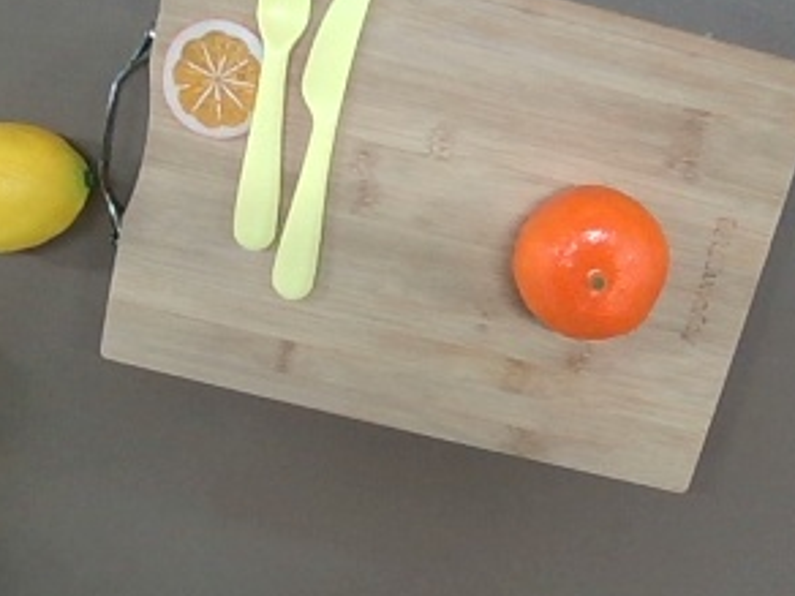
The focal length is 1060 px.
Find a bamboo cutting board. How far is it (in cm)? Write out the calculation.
Position in the image: (496, 96)
Endpoints: (148, 132), (755, 284)
Apparent size = √((755 - 148)² + (284 - 132)²) = 626 px
Real size ≈ 32.4 cm
Distance = focal length × real size / apparent size = 1060 × 32.4 / 626 = 54.9 cm
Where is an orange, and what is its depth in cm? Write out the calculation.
Position in the image: (589, 251)
Endpoints: (556, 330), (624, 194)
Apparent size = √((624 - 556)² + (330 - 194)²) = 152 px
Real size ≈ 7.3 cm
Distance = focal length × real size / apparent size = 1060 × 7.3 / 152 = 50.9 cm
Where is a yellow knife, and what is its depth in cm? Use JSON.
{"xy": [341, 34], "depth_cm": 52.0}
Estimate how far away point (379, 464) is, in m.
0.593
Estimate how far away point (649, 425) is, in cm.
57.5
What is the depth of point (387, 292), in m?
0.557
